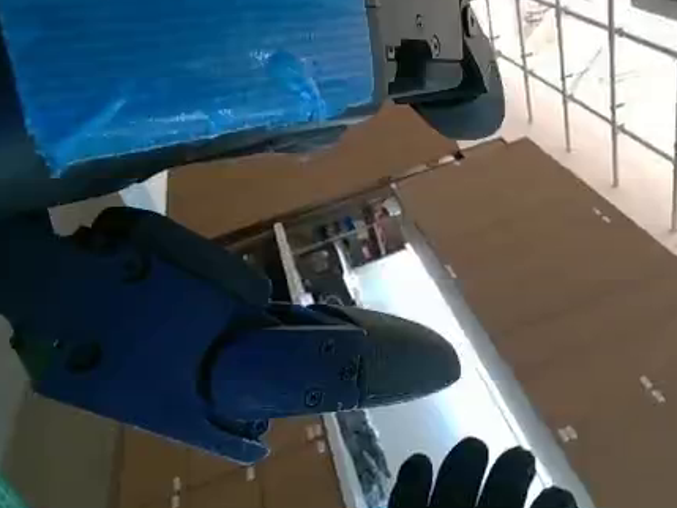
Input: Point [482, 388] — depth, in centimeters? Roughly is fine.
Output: About 235 centimeters.
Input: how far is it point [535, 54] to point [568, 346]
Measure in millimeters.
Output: 2444 millimeters
